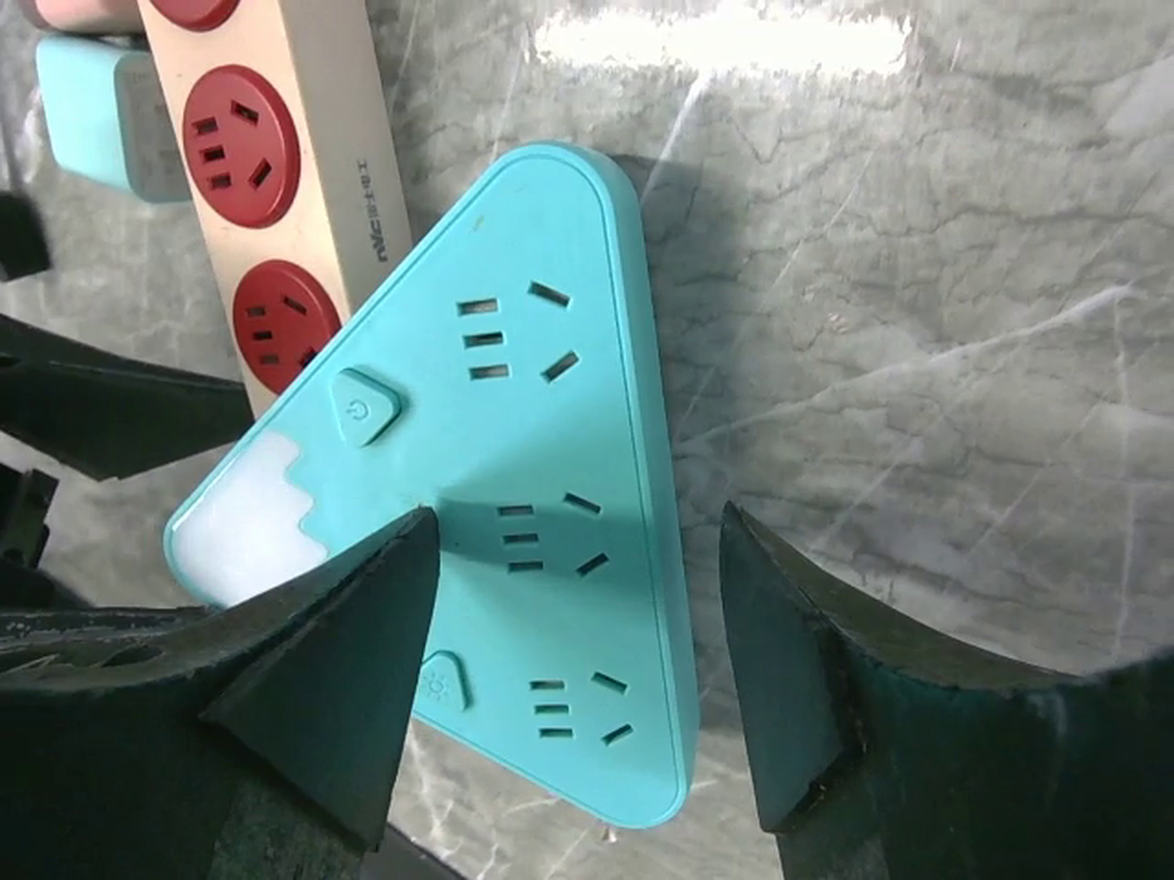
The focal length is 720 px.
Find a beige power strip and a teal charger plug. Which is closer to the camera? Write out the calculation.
Beige power strip: at (283, 129), depth ≈ 16.4 cm
Teal charger plug: at (112, 136), depth ≈ 20.7 cm
Compare the depths: 16.4 < 20.7
Closer to the camera: beige power strip
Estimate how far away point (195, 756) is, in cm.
6.4
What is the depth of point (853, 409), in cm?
14.6
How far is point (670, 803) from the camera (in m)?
0.16
